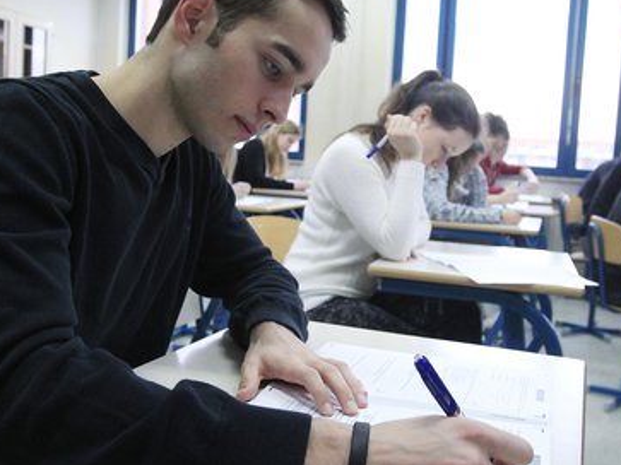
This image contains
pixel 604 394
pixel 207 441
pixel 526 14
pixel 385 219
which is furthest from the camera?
pixel 526 14

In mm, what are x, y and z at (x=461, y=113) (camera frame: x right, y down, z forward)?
(476, -376, 2255)

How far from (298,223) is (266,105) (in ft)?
4.78

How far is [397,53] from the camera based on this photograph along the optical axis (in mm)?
6408

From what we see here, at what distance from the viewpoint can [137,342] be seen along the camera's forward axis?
1030 mm

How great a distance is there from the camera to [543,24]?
6.12 m

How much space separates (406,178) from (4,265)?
4.65ft

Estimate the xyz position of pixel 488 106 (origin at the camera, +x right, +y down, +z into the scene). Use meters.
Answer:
(1.58, -1.12, 6.35)

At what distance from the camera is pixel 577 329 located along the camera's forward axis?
14.0ft

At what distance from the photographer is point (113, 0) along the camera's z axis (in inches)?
276

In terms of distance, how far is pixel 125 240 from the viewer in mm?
889

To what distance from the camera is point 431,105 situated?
2263 millimetres

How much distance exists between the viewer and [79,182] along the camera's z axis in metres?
0.81

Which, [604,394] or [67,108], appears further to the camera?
[604,394]

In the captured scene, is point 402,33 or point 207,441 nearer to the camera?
point 207,441

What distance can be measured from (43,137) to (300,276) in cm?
132

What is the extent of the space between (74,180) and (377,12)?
19.4ft

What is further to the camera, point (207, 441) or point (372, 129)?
point (372, 129)

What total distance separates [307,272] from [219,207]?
87 cm

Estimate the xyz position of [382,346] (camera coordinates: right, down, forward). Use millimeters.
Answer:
(112, 177, 1116)

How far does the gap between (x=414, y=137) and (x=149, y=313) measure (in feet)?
3.78

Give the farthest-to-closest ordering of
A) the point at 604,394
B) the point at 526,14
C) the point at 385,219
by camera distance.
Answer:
the point at 526,14
the point at 604,394
the point at 385,219

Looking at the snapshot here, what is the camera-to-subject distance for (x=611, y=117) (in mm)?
6011
